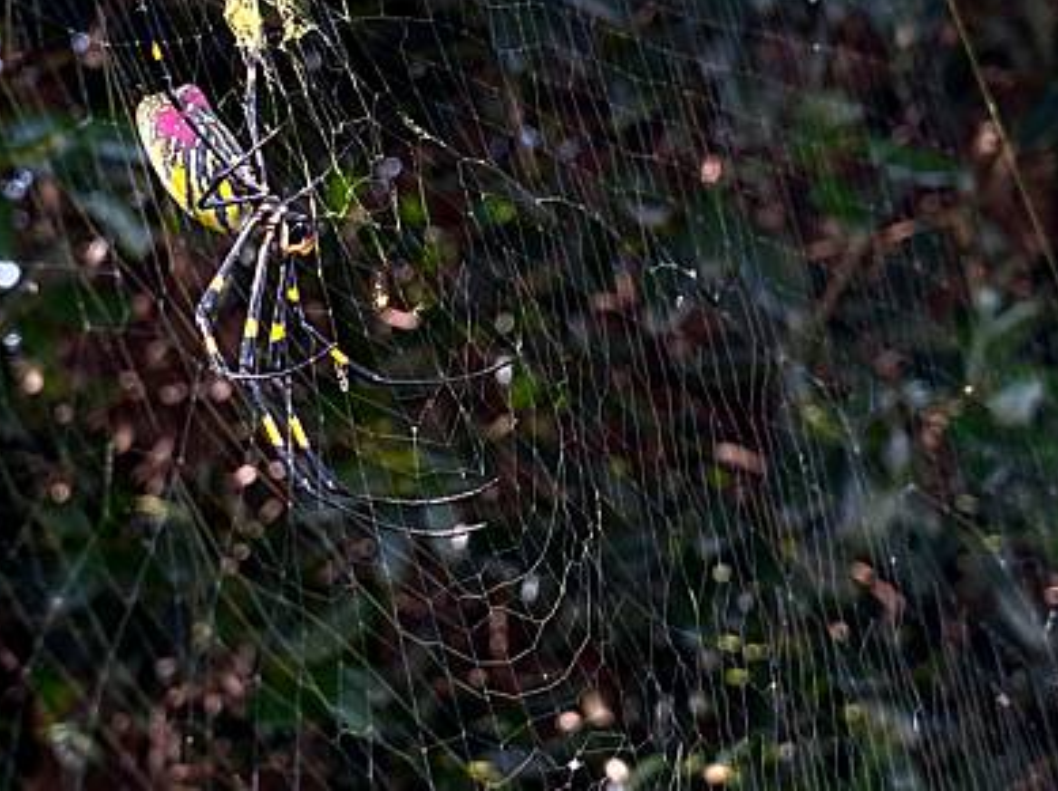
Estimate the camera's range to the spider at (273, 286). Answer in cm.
34.8cm.
